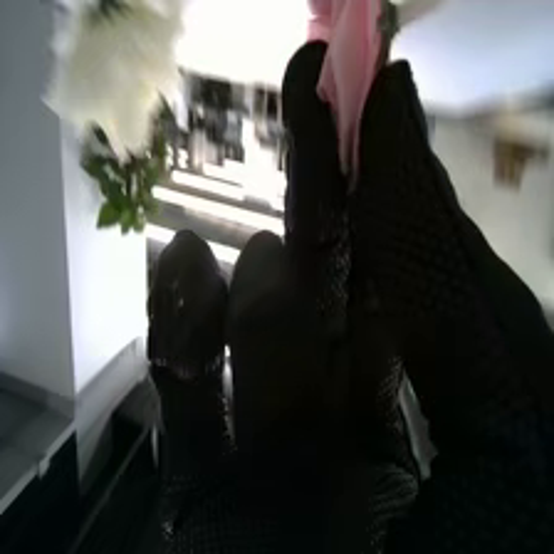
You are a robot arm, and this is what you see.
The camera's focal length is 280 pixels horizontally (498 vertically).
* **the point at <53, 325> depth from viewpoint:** 258cm
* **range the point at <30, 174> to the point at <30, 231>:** 28cm
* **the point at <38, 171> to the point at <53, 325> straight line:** 79cm
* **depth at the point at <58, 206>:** 246cm
